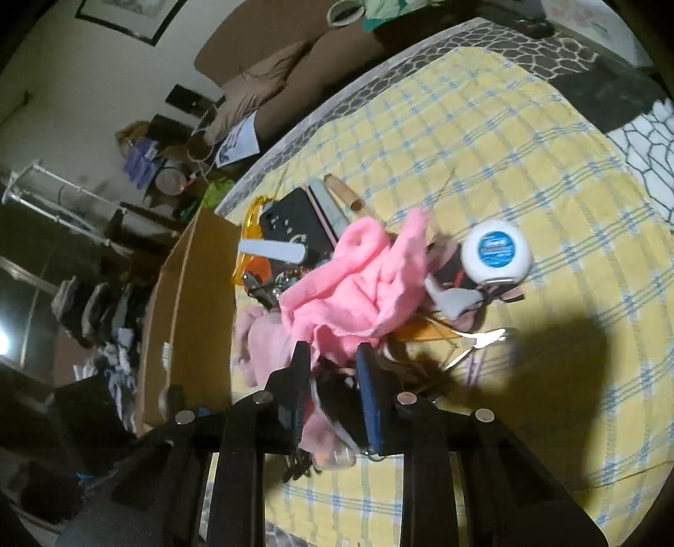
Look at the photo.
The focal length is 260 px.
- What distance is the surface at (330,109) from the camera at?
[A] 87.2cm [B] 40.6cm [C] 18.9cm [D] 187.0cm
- B
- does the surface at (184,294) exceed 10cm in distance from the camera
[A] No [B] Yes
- B
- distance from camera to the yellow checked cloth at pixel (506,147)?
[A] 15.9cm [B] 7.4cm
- A
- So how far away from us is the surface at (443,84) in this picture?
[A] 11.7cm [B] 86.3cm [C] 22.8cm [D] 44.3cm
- C
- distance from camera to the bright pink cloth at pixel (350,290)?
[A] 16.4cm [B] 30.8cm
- A
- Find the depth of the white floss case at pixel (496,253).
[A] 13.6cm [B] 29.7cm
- A
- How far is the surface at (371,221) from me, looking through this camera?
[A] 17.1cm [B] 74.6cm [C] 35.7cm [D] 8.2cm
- A
